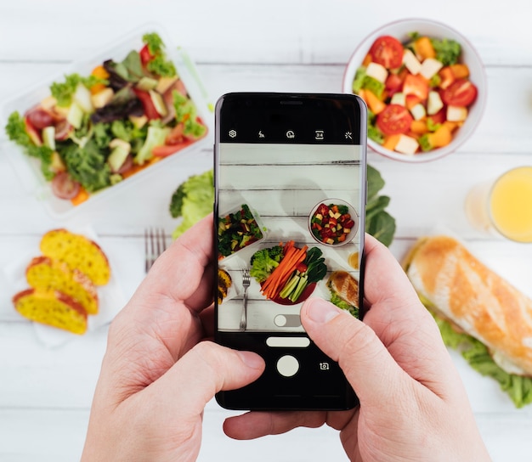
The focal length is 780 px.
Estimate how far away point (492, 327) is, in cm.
47.1
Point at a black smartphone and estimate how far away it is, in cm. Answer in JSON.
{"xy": [288, 238], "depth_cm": 37.1}
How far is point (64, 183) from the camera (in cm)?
48.1
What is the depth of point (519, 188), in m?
0.470
